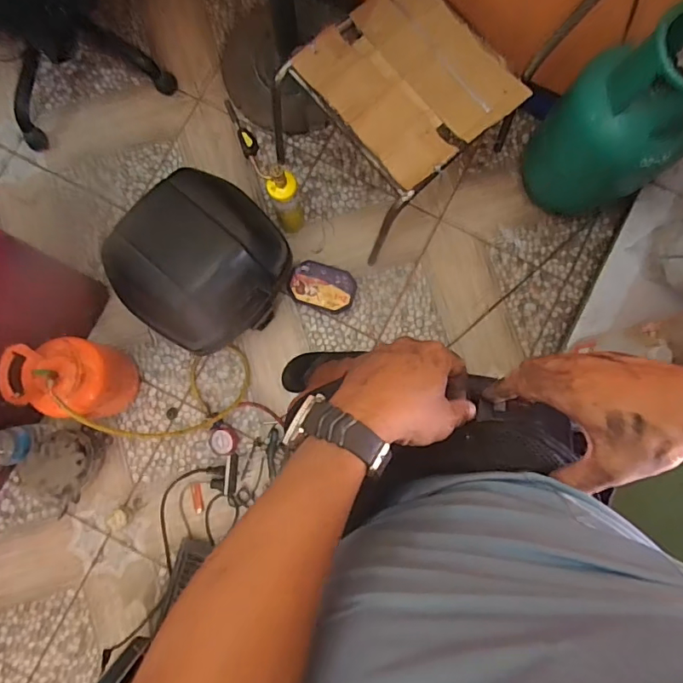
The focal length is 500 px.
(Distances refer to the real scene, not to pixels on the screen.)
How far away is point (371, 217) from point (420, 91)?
404mm

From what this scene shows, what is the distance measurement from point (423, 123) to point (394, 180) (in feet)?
0.464

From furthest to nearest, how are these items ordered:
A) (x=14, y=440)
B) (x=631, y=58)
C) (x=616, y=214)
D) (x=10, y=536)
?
(x=616, y=214)
(x=10, y=536)
(x=14, y=440)
(x=631, y=58)

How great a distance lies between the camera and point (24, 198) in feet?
4.590

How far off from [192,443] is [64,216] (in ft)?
2.472

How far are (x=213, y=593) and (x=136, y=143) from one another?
56.83 inches

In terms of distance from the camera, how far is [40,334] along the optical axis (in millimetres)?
1104

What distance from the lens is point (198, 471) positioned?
4.388 ft

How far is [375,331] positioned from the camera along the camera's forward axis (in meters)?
1.400

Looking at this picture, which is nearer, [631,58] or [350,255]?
[631,58]

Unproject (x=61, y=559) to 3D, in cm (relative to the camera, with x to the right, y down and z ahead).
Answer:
(-73.6, 57.2, 131.1)

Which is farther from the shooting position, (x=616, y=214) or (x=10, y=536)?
(x=616, y=214)

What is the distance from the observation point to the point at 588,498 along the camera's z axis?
1.142 ft

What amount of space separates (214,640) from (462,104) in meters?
1.086

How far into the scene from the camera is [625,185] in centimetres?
119.8

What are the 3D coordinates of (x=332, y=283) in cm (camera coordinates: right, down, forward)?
(-2.4, -15.6, 133.3)

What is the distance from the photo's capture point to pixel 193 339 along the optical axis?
1.180m

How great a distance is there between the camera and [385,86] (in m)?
1.074

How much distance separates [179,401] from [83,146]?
2.533 feet

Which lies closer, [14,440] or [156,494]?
[14,440]

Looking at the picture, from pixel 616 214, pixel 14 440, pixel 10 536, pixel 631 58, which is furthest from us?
pixel 616 214

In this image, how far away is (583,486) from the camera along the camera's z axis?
1.159ft

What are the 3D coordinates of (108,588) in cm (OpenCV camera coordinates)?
(-60.3, 64.0, 129.3)
